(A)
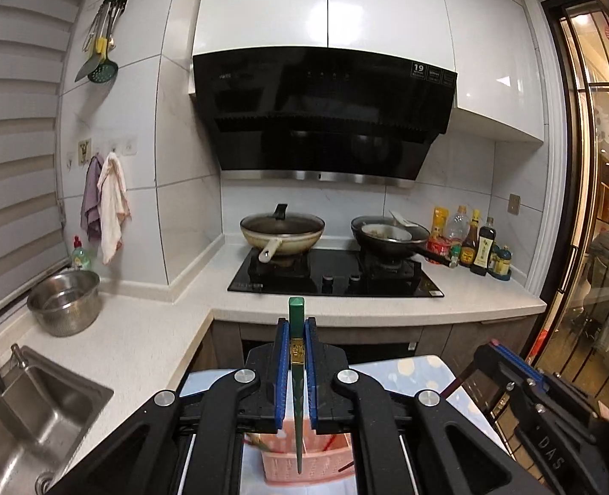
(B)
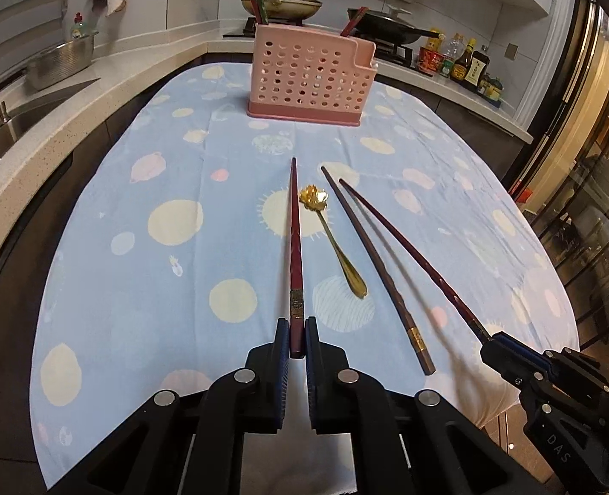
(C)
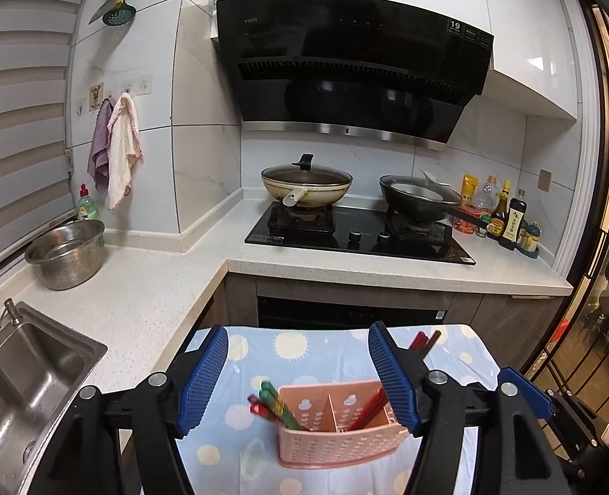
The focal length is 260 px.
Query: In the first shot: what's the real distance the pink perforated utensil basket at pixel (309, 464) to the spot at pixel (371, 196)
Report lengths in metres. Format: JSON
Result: {"value_m": 1.135}
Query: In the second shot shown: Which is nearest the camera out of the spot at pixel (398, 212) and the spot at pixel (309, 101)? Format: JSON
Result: {"value": "spot at pixel (398, 212)"}
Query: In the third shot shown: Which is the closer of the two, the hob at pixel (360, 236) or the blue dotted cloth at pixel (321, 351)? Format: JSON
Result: {"value": "blue dotted cloth"}
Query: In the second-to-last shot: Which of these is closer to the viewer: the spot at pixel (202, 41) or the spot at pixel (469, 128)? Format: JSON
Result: {"value": "spot at pixel (202, 41)"}
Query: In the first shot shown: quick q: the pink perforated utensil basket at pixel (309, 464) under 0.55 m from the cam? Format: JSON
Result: {"value": true}
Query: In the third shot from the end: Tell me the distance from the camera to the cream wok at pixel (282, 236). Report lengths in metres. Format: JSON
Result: {"value_m": 0.872}
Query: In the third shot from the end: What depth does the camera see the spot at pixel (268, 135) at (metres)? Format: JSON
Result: {"value_m": 0.977}
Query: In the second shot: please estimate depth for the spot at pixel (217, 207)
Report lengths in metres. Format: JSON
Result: {"value_m": 0.228}
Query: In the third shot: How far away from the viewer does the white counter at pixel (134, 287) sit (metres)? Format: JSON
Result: {"value_m": 0.527}
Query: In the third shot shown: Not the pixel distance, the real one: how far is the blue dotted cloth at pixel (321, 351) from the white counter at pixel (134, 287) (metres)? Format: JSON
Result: {"value_m": 0.456}
